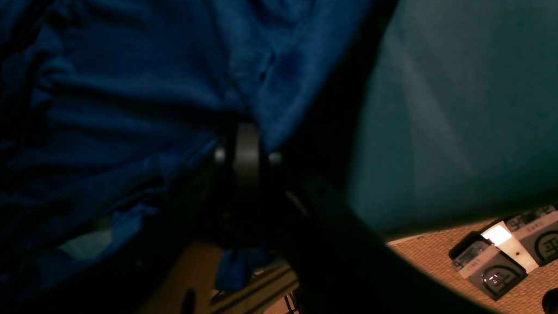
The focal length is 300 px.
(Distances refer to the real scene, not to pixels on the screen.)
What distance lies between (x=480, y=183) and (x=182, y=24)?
0.196 metres

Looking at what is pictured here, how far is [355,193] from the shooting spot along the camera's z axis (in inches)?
5.67

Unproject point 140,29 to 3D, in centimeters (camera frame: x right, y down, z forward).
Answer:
(-10.9, -10.0, 22.6)

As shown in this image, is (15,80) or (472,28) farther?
(15,80)

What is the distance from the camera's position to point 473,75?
4.85 inches

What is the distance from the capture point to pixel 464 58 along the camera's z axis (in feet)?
0.410

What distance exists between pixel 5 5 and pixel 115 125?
0.883ft

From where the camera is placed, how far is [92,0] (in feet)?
0.813

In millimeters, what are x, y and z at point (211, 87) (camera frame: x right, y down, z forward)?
(-41, -42, 177)

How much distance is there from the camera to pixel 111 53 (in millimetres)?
246

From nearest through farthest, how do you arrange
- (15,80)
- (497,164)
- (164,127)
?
(497,164)
(164,127)
(15,80)

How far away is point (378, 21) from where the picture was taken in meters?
0.141

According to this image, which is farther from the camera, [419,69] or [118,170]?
[118,170]

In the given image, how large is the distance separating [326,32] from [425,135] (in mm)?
60

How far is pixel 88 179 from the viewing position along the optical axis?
25.7 cm

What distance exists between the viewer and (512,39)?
117mm

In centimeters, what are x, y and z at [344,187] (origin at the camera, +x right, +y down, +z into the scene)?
(3.1, 1.5, 14.6)

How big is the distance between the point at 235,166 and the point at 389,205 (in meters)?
0.078

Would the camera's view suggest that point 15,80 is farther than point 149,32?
Yes

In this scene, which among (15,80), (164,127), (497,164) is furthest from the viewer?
(15,80)

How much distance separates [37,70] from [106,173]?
173mm

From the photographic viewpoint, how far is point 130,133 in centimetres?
23.1
